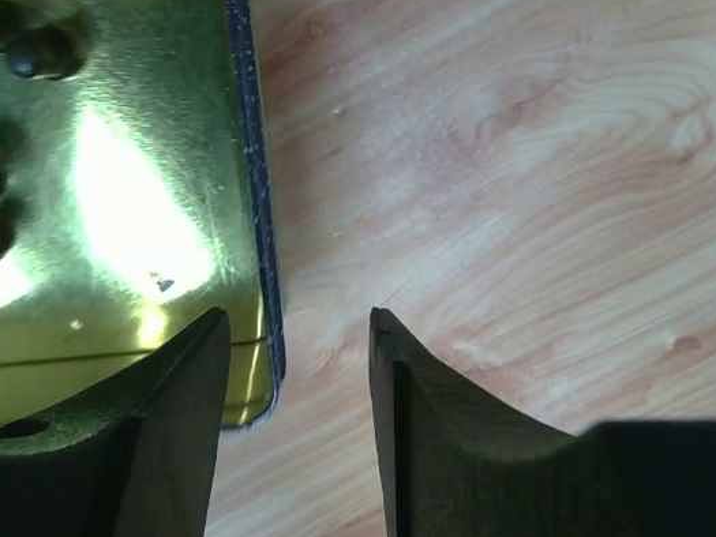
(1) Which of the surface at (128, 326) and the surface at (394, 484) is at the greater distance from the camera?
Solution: the surface at (128, 326)
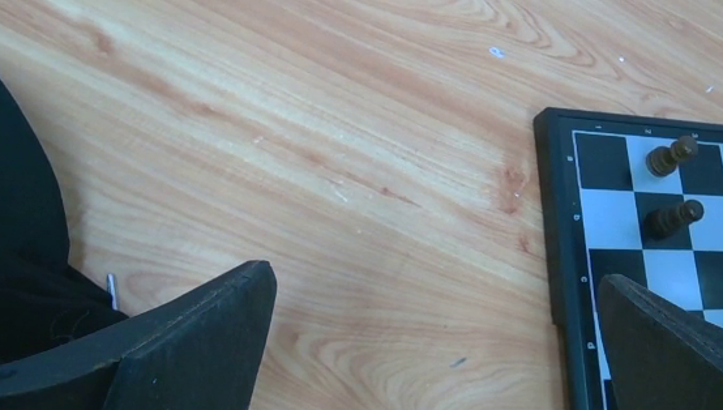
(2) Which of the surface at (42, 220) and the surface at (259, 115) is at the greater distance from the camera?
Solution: the surface at (259, 115)
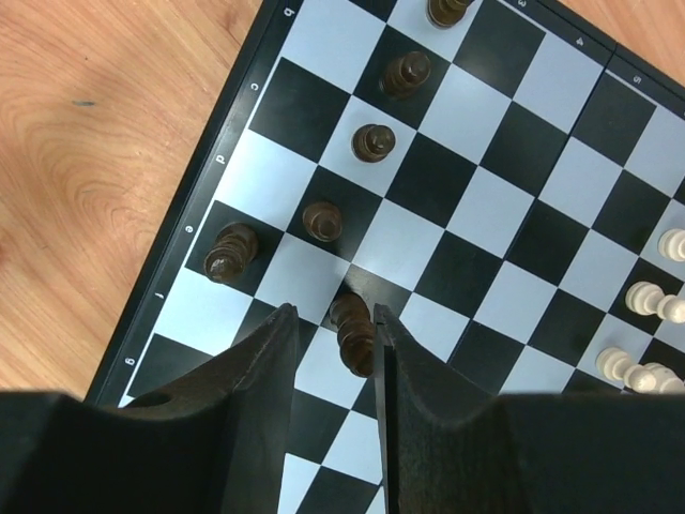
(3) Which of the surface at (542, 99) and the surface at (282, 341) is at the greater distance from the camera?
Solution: the surface at (542, 99)
